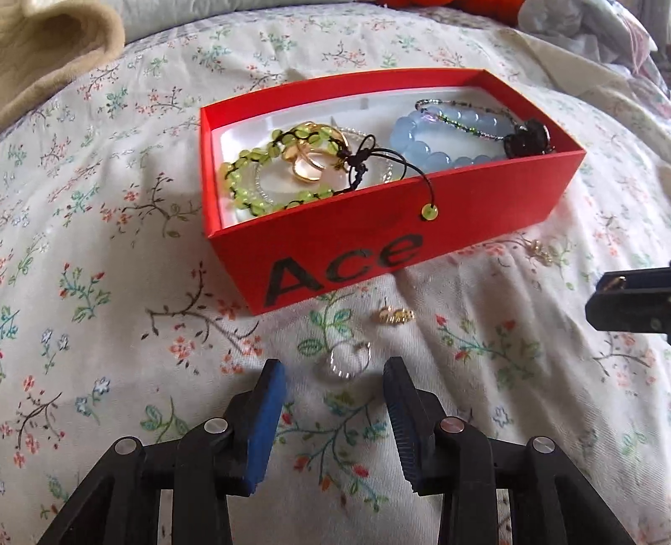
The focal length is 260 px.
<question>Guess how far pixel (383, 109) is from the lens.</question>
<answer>152 mm</answer>
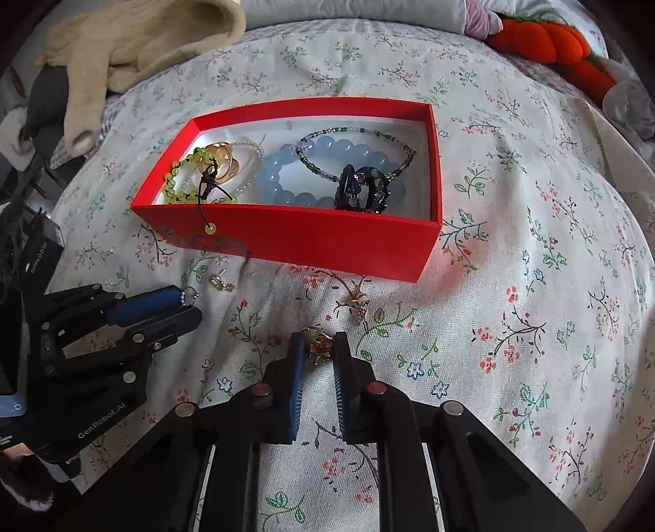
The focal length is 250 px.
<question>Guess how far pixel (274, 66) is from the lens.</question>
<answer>283 mm</answer>
